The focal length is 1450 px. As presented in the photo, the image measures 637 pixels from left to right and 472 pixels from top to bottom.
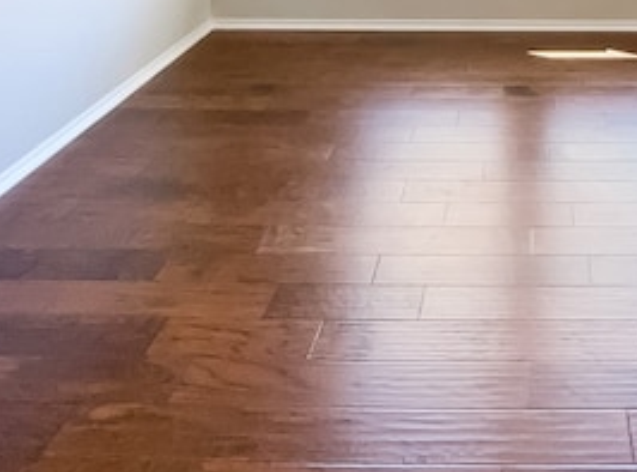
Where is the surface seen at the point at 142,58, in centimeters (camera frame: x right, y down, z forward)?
(-74, -75, 622)

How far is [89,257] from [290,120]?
5.75 feet

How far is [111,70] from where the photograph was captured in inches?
223

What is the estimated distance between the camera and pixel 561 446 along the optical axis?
2.56 meters

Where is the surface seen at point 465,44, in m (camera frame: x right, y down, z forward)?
(0.72, -0.95, 7.10)

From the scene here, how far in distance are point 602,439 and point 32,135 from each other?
261cm

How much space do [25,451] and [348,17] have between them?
17.4ft

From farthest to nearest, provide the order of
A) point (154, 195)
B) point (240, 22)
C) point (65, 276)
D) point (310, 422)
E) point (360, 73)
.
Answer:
point (240, 22), point (360, 73), point (154, 195), point (65, 276), point (310, 422)

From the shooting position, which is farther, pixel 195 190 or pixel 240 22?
pixel 240 22

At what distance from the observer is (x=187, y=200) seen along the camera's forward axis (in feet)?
14.2

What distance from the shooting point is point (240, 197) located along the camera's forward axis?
4.33 m

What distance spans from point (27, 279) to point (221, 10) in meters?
4.32

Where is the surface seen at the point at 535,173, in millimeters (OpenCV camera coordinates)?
(678, -193, 4508)

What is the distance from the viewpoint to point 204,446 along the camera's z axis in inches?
104

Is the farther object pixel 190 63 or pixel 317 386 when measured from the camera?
pixel 190 63

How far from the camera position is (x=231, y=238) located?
12.8 feet

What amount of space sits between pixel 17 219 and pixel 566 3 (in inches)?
163

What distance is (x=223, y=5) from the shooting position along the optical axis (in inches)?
304

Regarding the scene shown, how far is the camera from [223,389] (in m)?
2.89

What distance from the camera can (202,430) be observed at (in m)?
2.70

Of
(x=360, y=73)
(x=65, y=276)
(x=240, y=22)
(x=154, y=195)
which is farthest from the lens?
(x=240, y=22)

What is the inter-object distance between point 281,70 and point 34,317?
129 inches

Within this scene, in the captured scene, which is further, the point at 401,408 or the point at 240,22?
the point at 240,22
